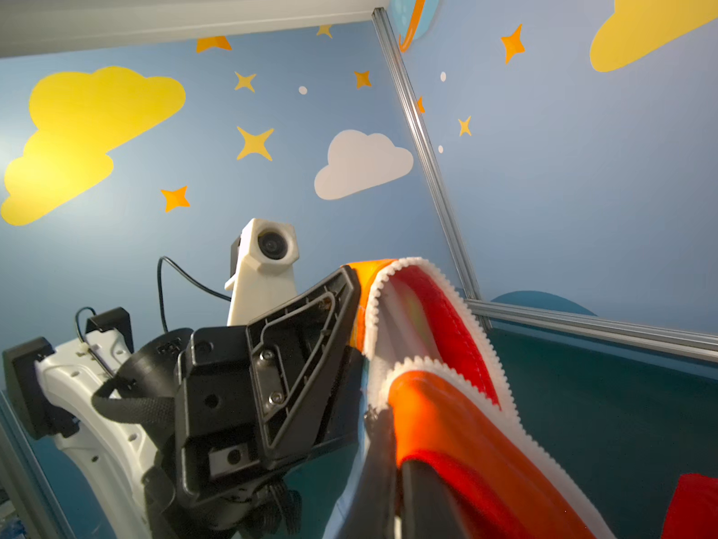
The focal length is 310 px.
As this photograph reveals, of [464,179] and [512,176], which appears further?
[464,179]

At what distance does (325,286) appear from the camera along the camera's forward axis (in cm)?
14.3

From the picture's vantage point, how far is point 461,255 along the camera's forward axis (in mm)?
934

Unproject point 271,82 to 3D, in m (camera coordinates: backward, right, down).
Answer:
(-0.776, -0.220, -0.447)

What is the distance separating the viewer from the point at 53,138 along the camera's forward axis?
0.647 metres

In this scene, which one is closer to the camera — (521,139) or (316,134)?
(521,139)

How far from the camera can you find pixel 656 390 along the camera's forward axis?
471 mm

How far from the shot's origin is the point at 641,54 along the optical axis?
1.263ft

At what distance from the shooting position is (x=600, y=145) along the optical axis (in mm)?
477

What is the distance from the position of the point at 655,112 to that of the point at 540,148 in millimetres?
196

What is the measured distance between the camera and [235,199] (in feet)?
2.461

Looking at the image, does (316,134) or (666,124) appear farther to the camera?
(316,134)

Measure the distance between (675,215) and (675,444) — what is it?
1.015 feet

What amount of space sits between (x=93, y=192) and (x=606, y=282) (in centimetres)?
104.3

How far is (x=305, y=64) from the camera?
2.636ft

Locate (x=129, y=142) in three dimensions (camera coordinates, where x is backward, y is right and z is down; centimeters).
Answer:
(-68.5, -48.2, -25.4)

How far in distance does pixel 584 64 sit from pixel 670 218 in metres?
0.272

